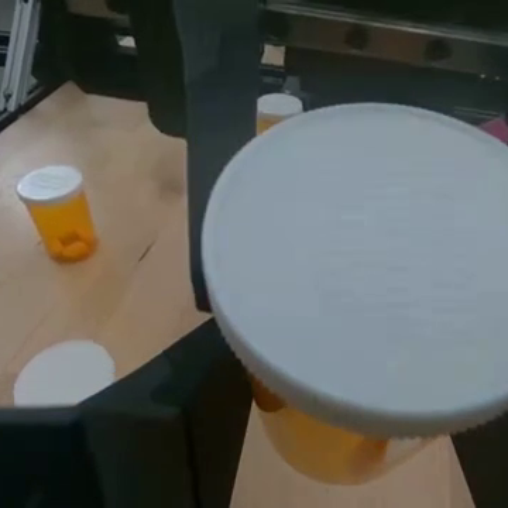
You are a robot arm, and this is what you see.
(1) Trimming one side off the image so that the pill bottle at (50,188) stays in, which side goes, the left or right?
Solution: right
(2) From the camera's view, is the claim 'the pill bottle at (50,188) is not right of the white cap at (395,253)' mistaken?
Solution: no
(3) If you cut the picture in two and binned the half without the white cap at (395,253), which half, left or right, did you bin?
Solution: left
